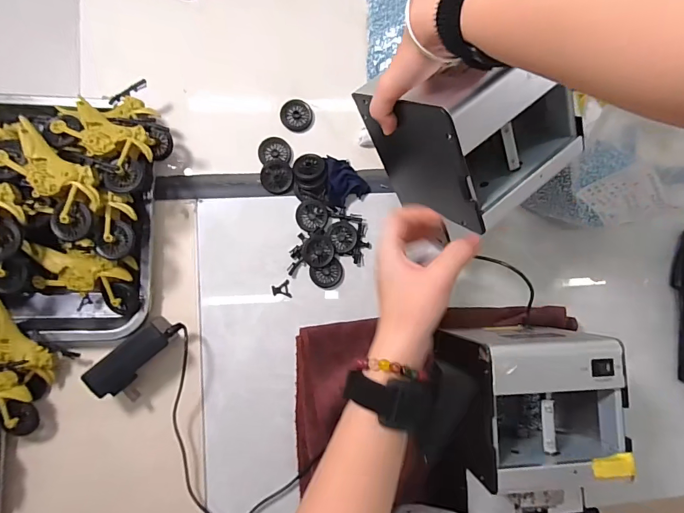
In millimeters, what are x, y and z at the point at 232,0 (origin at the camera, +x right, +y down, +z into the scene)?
(-134, -313, 491)

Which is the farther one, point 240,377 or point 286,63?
point 286,63

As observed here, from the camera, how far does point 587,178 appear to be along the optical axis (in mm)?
441

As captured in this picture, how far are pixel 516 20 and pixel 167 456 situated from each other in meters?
0.501

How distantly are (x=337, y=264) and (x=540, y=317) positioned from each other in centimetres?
24.7

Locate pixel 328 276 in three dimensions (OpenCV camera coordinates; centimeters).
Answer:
(-1.6, 2.3, 47.4)

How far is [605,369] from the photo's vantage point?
346 millimetres

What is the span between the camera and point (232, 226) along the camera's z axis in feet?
1.523

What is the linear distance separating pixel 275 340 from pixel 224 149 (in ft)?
0.758

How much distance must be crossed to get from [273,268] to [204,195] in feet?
0.382

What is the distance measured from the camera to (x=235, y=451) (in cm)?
44.8

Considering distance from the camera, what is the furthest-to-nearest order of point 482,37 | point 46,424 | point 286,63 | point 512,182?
point 286,63 → point 46,424 → point 512,182 → point 482,37

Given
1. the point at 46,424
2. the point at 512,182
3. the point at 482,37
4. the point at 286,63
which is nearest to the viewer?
the point at 482,37

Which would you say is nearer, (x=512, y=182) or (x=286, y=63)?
(x=512, y=182)

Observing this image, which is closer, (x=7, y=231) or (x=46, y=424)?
(x=7, y=231)

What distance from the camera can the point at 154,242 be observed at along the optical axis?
0.439 m

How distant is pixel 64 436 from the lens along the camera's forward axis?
1.399 feet

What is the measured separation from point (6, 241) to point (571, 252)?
614 mm

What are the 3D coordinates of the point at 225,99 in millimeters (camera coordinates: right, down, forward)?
(-140, -189, 481)

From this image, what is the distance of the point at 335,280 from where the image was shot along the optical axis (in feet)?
1.559

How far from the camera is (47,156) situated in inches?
14.33

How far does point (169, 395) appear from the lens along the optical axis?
43.9 cm

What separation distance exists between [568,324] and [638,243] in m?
0.146
